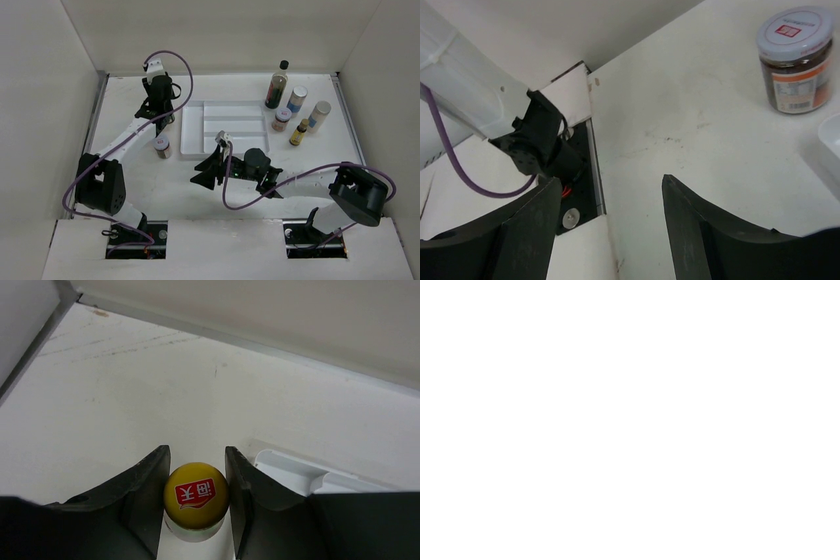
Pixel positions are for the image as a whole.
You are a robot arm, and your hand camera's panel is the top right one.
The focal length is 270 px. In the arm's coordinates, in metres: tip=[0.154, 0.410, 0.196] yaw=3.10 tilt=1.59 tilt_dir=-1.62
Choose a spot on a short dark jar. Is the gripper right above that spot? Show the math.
Short dark jar: pixel (796, 58)
Spot straight below the gripper: (704, 268)
Gap right in the picture ≈ 0.141 m
Gap up in the picture ≈ 0.132 m
Picture right, in the arm's axes = (cos(yaw), sin(yaw)) = (cos(3.10), sin(3.10)) = (-0.999, 0.042)
Picture up, in the arm's axes = (-sin(yaw), cos(yaw)) = (-0.042, -0.999)
Move = gap right × picture right + gap up × picture up = 0.141 × (-0.999, 0.042) + 0.132 × (-0.042, -0.999) = (-0.146, -0.126) m
Target = tip + move = (0.154, 0.410) + (-0.146, -0.126) = (0.008, 0.284) m
Distance to move = √((-0.146)² + (-0.126)²) = 0.193 m
Lined up (within 0.02 m)? 0.193 ≥ 0.02, so no
